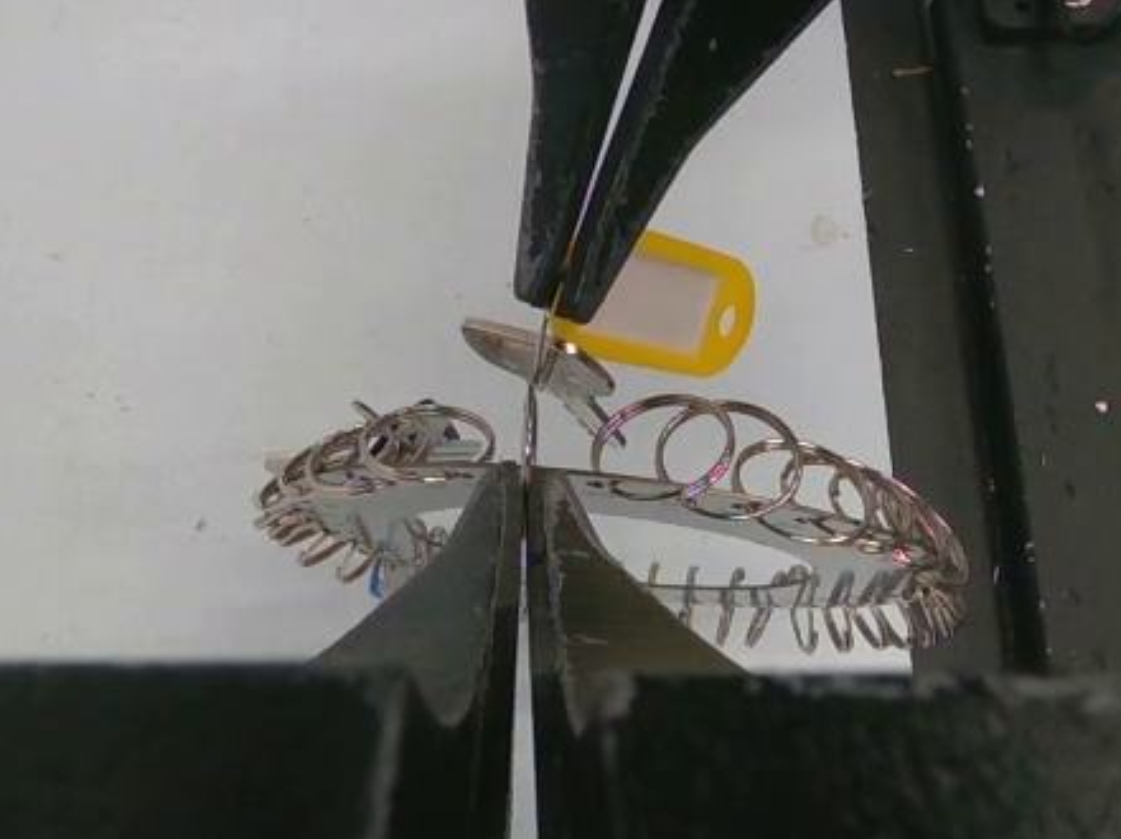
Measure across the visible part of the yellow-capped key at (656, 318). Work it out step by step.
True size ≈ 2.3 cm
Endpoints: (642, 367), (681, 240)
Size in the image = √((681 - 642)² + (367 - 240)²) = 133 px
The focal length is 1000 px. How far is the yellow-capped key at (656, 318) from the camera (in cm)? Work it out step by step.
Distance = focal length · true size / size in the image = 1000 · 2.3 / 133 = 17.3 cm
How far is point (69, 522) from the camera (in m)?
0.37
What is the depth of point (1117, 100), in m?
0.38
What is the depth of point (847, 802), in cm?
3.2
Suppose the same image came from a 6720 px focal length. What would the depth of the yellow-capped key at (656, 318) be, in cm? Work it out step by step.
Distance = focal length · true size / size in the image = 6720 · 2.3 / 133 = 116.2 cm
